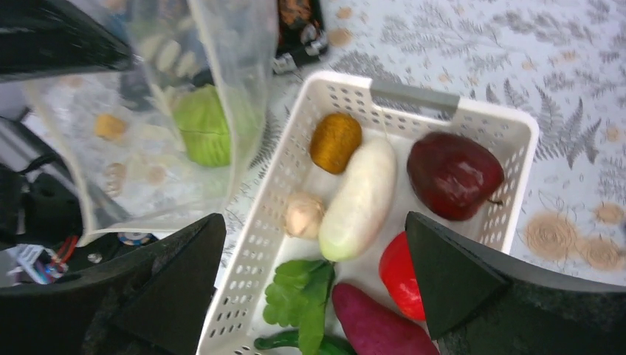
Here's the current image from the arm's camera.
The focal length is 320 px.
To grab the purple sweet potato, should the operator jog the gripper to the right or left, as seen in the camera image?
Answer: right
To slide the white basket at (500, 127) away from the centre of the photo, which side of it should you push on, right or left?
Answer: left
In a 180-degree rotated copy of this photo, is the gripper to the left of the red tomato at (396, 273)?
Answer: no
